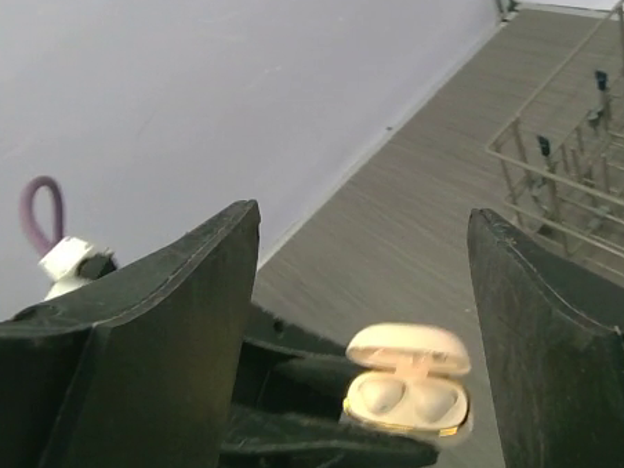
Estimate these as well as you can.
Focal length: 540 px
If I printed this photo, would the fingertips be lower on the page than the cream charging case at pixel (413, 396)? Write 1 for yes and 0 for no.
0
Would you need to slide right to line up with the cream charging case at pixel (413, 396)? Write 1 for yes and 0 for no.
1
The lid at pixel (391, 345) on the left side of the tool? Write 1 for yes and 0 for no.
0
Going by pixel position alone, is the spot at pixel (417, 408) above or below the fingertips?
below
